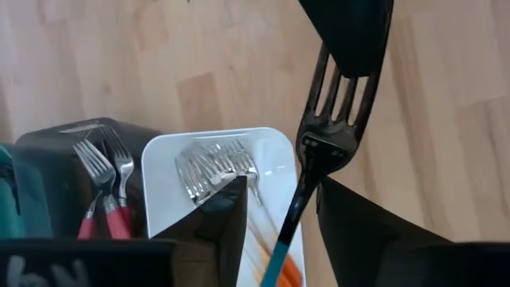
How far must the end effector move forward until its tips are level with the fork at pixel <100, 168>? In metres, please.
0.195 metres.
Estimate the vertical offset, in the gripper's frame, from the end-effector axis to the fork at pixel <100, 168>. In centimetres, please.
Down: 8.1 centimetres.
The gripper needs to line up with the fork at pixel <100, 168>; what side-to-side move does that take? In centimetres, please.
Left: 20.7 centimetres.
